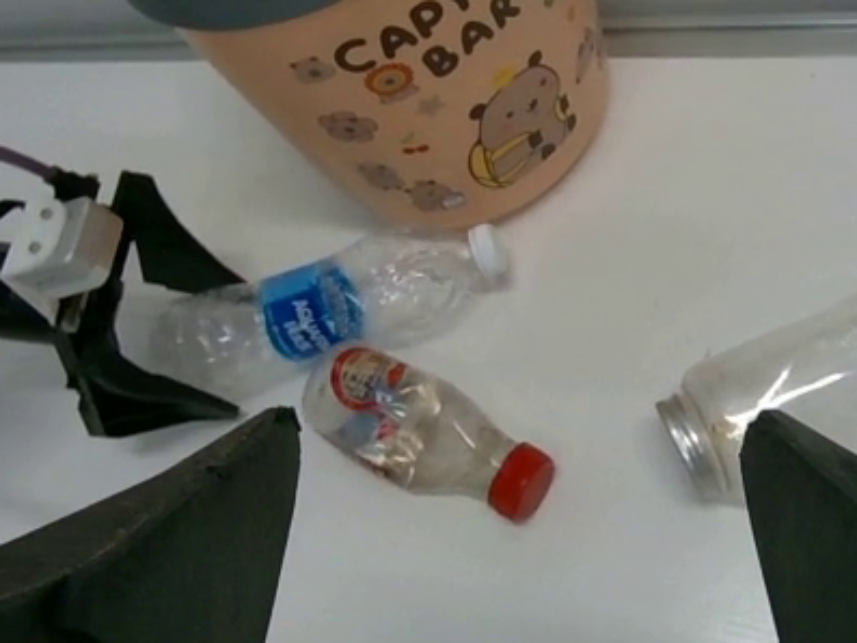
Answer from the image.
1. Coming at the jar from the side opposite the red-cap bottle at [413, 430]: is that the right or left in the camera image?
right
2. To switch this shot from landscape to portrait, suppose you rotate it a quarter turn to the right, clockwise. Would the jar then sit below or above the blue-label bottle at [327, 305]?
below
